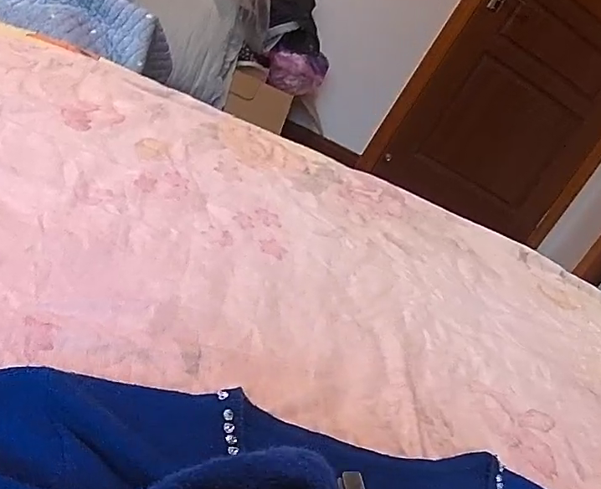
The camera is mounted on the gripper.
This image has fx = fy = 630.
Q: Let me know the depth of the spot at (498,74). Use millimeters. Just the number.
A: 2334
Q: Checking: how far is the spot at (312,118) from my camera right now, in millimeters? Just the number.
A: 2346
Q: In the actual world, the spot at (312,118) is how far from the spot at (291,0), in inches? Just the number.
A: 19.7
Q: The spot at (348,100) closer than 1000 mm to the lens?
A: no
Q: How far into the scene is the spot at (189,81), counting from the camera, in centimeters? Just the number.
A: 179.5
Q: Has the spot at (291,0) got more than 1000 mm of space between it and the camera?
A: yes
